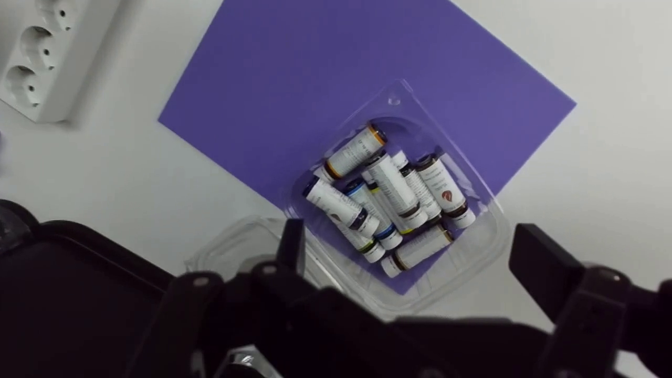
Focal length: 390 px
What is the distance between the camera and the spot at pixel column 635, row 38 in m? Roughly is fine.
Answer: 0.34
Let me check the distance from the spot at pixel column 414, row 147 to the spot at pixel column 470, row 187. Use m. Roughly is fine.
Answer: 0.07
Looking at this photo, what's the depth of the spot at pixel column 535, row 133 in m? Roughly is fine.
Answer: 0.37
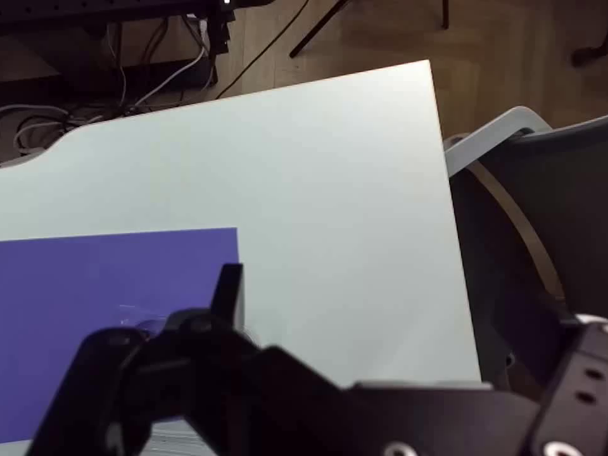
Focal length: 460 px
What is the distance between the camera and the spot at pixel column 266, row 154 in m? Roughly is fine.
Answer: 0.62
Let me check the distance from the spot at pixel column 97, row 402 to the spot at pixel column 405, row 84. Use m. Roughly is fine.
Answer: 0.64
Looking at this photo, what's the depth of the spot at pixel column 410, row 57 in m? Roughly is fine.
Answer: 1.57
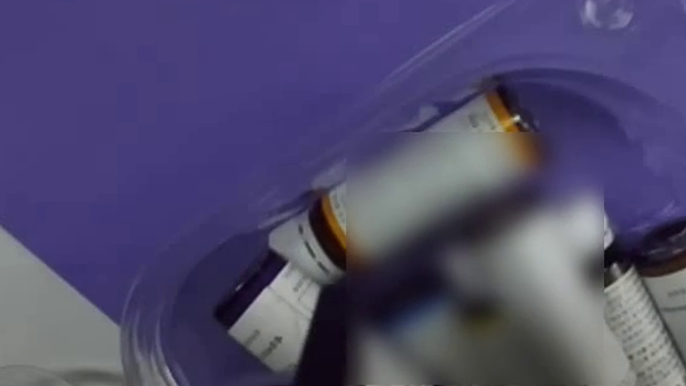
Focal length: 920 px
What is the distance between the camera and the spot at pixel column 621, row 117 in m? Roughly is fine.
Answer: 0.25
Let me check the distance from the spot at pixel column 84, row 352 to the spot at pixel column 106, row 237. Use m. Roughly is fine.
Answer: 0.04
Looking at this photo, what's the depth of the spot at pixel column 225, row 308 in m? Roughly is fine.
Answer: 0.24
